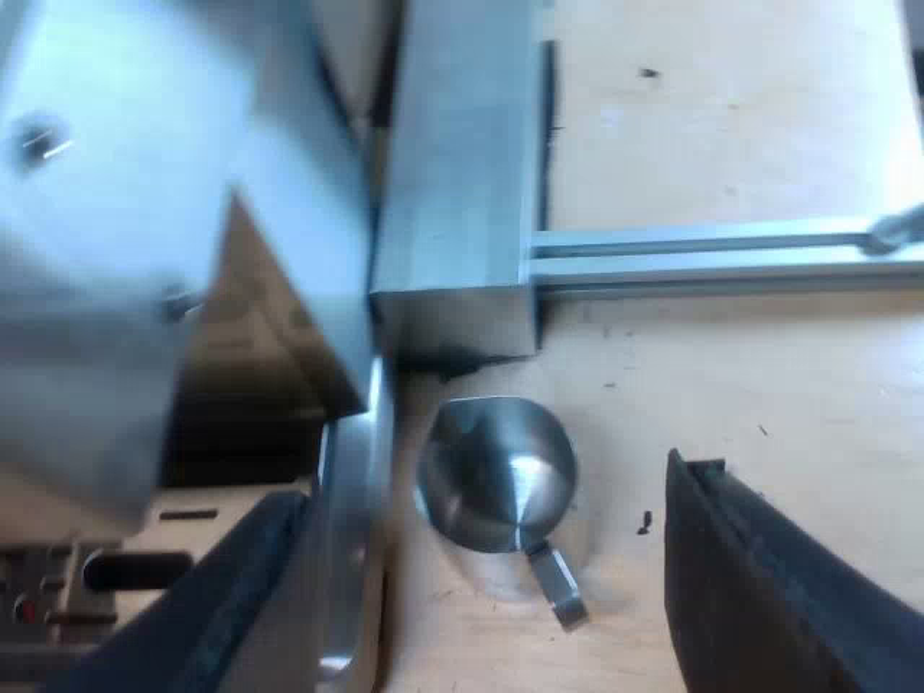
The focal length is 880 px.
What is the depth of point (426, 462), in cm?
40.8
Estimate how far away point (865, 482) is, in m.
0.44
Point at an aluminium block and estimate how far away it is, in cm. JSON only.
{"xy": [455, 173], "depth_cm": 47.2}
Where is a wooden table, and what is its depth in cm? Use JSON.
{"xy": [751, 404], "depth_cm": 46.8}
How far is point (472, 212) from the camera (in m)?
0.46
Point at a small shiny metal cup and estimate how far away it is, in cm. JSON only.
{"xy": [498, 465], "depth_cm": 42.6}
